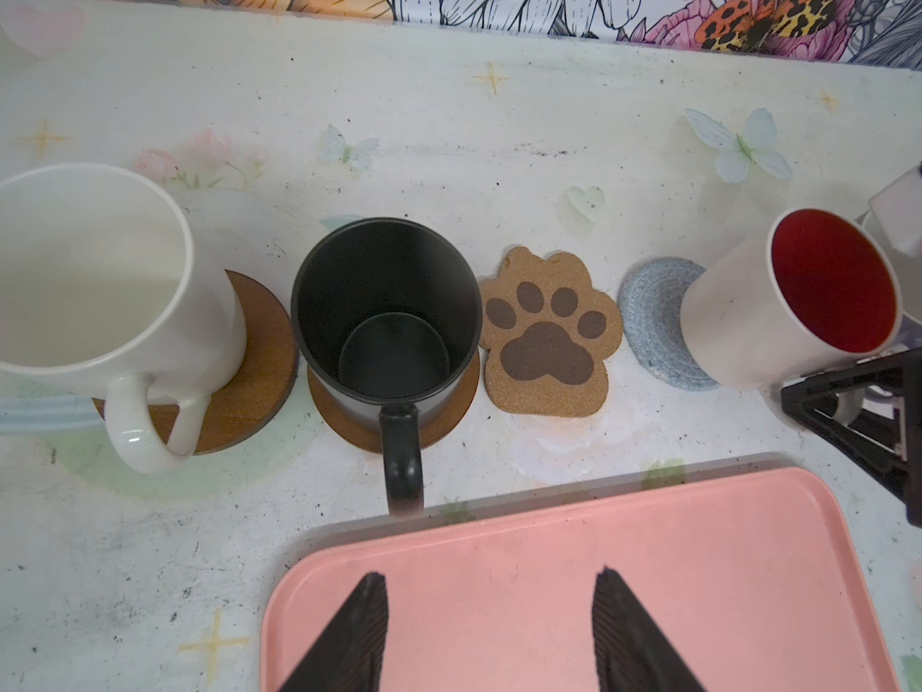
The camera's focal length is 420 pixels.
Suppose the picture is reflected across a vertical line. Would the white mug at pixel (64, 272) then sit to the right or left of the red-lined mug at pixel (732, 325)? Right.
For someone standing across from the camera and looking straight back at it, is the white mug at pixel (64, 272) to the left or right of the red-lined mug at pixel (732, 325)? Right.
